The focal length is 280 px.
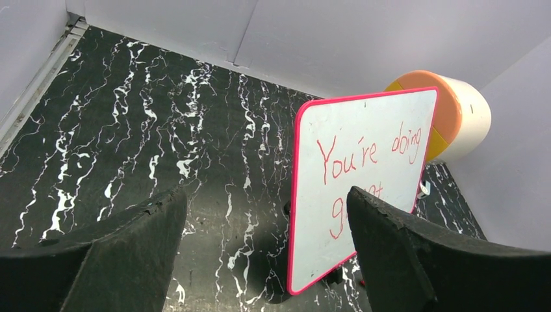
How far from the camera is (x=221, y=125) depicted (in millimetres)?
625

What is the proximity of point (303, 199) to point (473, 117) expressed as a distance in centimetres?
52.4

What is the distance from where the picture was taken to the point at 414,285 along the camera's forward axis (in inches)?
3.10

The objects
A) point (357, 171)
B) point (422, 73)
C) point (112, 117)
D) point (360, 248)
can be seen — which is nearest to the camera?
point (360, 248)

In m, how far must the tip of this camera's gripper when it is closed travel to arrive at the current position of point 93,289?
0.09

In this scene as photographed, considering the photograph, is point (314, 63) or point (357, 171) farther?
point (314, 63)

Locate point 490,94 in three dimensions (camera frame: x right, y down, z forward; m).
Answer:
(0.700, -0.204, 0.883)

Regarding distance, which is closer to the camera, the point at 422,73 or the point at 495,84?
the point at 422,73

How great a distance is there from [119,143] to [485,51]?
3.253 ft

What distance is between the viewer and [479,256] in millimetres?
55

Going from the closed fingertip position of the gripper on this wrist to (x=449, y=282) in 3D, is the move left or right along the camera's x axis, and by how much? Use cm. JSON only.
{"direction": "right", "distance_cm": 4.3}

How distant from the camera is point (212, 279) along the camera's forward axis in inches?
16.74

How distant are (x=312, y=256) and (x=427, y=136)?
381 mm

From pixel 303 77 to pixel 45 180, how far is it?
2.179 feet

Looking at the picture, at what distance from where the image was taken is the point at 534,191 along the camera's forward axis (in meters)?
0.73

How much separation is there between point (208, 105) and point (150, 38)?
0.24 meters

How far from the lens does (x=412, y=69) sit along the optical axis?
844mm

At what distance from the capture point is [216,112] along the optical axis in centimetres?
64.2

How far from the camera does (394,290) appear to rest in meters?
0.09

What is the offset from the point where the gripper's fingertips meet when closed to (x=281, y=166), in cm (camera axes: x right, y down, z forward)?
(2.6, 0.0, 47.3)

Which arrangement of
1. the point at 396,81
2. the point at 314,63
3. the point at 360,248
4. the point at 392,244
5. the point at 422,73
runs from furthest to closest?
the point at 314,63, the point at 396,81, the point at 422,73, the point at 360,248, the point at 392,244

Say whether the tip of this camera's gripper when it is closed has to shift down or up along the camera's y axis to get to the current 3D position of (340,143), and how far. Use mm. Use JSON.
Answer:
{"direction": "up", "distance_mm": 39}

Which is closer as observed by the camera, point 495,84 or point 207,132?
point 207,132

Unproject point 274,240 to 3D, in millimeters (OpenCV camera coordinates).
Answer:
(7, 148, 508)

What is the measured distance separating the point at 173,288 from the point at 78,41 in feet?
1.81

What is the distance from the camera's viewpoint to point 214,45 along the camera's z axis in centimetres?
73.6

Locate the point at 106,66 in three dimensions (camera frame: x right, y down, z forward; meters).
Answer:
(-0.346, -0.195, 0.589)
